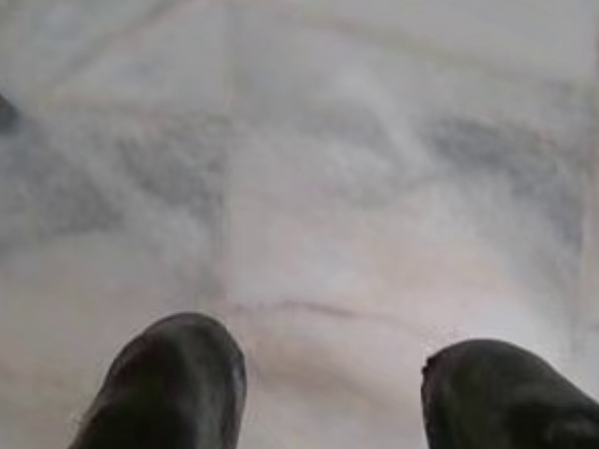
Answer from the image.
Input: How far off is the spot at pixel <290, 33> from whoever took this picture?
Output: 67.5 centimetres
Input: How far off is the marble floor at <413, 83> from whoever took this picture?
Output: 67.2 centimetres
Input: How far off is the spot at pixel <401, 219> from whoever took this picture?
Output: 65.9 centimetres
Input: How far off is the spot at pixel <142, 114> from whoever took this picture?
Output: 66.6 centimetres
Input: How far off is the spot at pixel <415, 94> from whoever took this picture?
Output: 67.1 centimetres
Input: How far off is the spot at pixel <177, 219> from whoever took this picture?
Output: 65.6 centimetres
